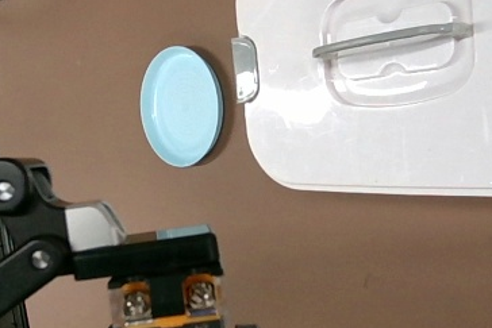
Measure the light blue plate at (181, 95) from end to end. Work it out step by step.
Real size ≈ 18.0 cm
Opposite edges: (181, 47), (181, 166)
Size in pixels = 166 - 47 = 119 px
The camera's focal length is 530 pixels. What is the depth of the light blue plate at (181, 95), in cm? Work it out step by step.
Distance from the camera = focal length × real size / size in pixels = 530 × 18.0 / 119 = 80.2 cm
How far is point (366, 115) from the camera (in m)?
0.431
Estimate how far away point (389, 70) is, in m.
0.413
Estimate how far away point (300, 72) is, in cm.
47.4
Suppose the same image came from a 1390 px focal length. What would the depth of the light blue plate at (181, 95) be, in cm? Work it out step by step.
Distance from the camera = focal length × real size / size in pixels = 1390 × 18.0 / 119 = 210.3 cm
